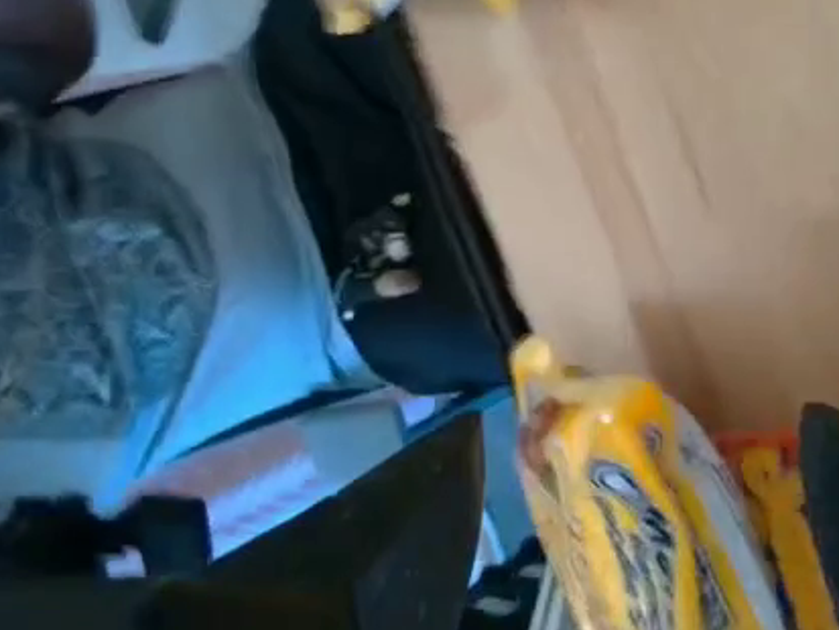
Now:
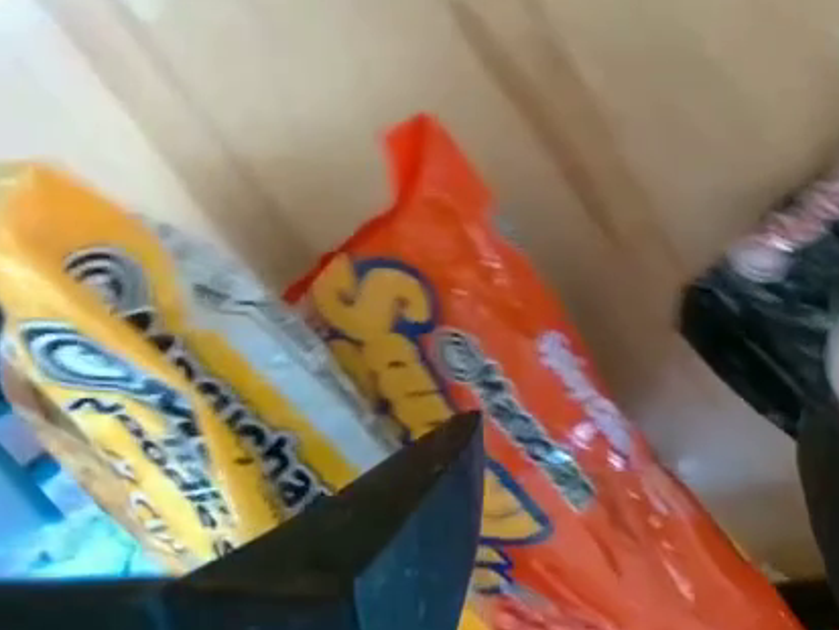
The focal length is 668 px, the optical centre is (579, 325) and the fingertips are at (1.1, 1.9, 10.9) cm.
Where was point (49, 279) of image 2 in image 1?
[632, 443]
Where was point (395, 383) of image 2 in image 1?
[784, 546]
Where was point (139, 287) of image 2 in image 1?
[661, 447]
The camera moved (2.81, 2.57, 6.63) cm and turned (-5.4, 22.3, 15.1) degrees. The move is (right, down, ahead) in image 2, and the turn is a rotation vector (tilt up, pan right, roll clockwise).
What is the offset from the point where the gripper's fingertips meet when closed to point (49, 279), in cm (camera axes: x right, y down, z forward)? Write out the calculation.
Match in image 1: (632, 443)
Lens distortion: small
Corrected for the turn = (632, 443) rotated by (5.4, -22.3, -15.1) degrees = (391, 399)
Shift in x = 391 - 49 = 342 px
Pixels from centre = 391 - 579 = -188 px
Depth = (focal length · move right - pixels from centre · move ahead) / shift = (668 · 2.81 - (-188) · 6.63) / 342 = (1877.08 - (-1246.44)) / 342 = 3123.52 / 342 = 9.1 cm
Right of the camera = (x - centre x) · depth / focal length = (49 - 579) · 9.1 / 668 = -7.2 cm
Down from the camera = (y - centre y) · depth / focal length = (279 - 325) · 9.1 / 668 = -0.6 cm
From the fingertips = (right, down, depth) - fingertips = (-7.2, -0.6, 9.1) - (1.1, 1.9, 10.9) = (-8.3, -2.5, -1.8) cm
Between the fingers? no
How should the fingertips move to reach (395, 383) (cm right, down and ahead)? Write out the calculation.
Match in image 1: (784, 546)
Lens distortion: small
Corrected for the turn = (784, 546) rotated by (5.4, -22.3, -15.1) degrees = (557, 445)
Shift in x = 557 - 395 = 162 px
Pixels from centre = 557 - 579 = -22 px
Depth = (focal length · move right - pixels from centre · move ahead) / shift = (668 · 2.81 - (-22) · 6.63) / 162 = (1877.08 - (-145.86)) / 162 = 2022.94 / 162 = 12.5 cm
Right of the camera = (x - centre x) · depth / focal length = (395 - 579) · 12.5 / 668 = -3.4 cm
Down from the camera = (y - centre y) · depth / focal length = (383 - 325) · 12.5 / 668 = 1.1 cm
From the fingertips = (right, down, depth) - fingertips = (-3.4, 1.1, 12.5) - (1.1, 1.9, 10.9) = (-4.5, -0.8, 1.6) cm
Between the fingers? no
